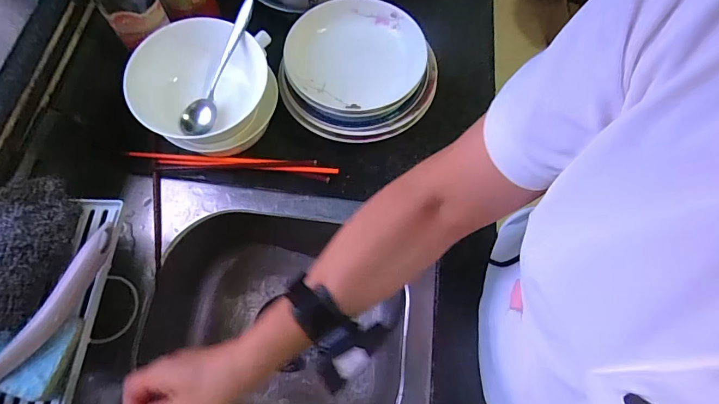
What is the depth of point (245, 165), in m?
0.507
